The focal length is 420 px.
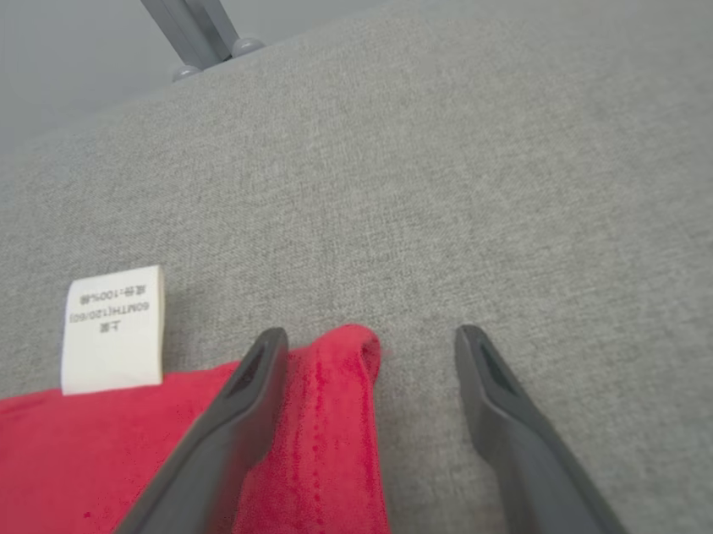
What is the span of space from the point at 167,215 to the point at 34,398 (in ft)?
0.23

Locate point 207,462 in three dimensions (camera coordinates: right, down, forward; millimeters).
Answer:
(-24, 32, 66)

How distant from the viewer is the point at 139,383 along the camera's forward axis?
0.10 meters

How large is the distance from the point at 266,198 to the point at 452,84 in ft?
0.24

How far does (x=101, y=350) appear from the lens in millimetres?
104

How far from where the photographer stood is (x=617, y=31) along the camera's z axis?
0.14 m

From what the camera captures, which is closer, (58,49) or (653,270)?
(653,270)

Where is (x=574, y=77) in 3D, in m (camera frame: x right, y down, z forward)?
(0.069, -0.060, 0.134)

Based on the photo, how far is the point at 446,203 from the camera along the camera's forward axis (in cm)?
11.9

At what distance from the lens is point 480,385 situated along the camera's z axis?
0.260ft

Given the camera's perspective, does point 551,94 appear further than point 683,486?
Yes

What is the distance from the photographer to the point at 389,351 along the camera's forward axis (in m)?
0.10

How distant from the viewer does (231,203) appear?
143mm

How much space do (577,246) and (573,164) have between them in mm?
27

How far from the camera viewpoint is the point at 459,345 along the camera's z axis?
0.09 m

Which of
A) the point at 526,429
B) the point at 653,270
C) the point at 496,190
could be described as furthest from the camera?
the point at 496,190

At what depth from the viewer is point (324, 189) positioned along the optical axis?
134mm

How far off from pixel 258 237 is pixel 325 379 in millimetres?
57

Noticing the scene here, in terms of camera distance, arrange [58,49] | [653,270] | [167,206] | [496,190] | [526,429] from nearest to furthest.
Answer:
1. [526,429]
2. [653,270]
3. [496,190]
4. [167,206]
5. [58,49]

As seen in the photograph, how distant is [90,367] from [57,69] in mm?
503

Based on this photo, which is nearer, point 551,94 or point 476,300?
point 476,300

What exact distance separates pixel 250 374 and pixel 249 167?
0.288ft

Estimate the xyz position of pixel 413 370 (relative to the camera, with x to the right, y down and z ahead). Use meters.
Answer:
(0.013, 0.024, 0.094)
